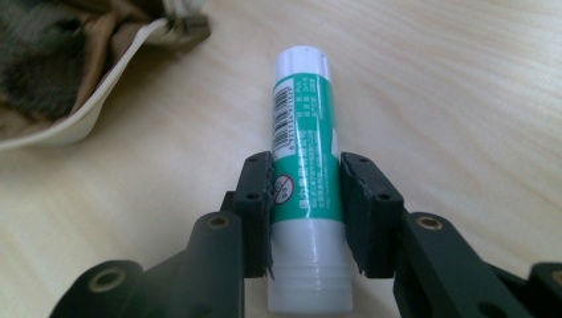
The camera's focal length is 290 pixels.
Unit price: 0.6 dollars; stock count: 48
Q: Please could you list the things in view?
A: Glue stick, black gripper fingers, wood-grain surface, brown fabric-like item with pale rim
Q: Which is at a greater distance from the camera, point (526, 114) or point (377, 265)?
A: Point (526, 114).
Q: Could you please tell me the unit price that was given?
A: 0.6 dollars
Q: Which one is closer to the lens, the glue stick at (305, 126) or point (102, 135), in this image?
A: The glue stick at (305, 126).
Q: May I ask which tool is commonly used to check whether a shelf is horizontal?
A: A spirit level
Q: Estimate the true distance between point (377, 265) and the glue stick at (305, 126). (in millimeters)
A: 48 mm.
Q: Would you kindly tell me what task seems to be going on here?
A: Gripping a small tube
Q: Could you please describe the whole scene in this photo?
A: A black two-fingered gripper is closed around a white and green tube with a barcode and small printed text. It is over a light wood-grain surface. In the upper left corner, part of a brown and dark fabric-like item with a pale rim is visible.
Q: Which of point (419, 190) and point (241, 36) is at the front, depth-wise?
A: Point (419, 190).
